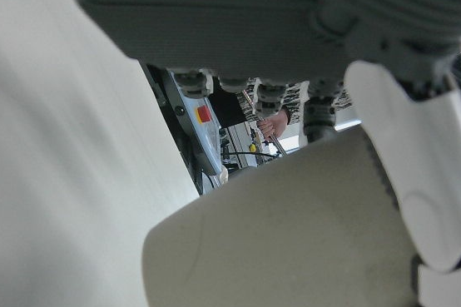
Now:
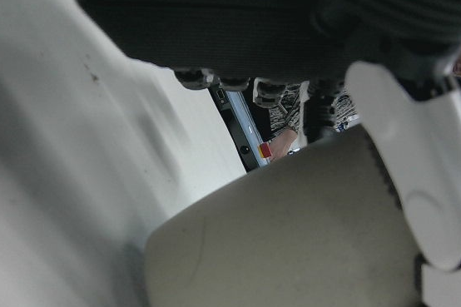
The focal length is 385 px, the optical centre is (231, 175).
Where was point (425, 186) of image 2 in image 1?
moved
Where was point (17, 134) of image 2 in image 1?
out of view
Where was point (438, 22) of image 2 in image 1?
on the gripper
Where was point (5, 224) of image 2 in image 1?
out of view
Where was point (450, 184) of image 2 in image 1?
moved
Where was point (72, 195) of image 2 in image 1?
out of view
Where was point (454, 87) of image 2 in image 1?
on the gripper
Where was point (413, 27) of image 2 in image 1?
on the gripper
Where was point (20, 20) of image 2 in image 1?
out of view
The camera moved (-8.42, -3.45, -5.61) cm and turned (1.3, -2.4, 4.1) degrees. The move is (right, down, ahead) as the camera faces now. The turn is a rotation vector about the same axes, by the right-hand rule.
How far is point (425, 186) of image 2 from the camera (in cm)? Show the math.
Same point in image 1: it moved, so can't triangulate
Depth by eye: about 7.5 cm
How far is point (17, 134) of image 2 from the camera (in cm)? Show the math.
Same point in image 1: out of view, so can't triangulate
Depth by eye: about 11.5 cm
